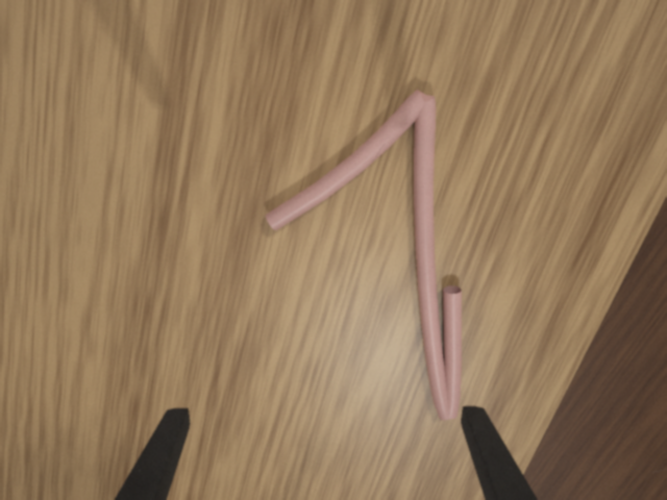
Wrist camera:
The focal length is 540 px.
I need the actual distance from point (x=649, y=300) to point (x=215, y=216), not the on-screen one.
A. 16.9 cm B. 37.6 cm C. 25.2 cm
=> A
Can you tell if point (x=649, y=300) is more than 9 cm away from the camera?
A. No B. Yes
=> B
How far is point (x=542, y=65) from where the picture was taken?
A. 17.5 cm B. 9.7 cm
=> A
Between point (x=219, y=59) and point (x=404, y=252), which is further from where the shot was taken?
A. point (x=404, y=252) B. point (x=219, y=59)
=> A
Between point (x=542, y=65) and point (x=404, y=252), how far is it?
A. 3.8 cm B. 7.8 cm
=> B
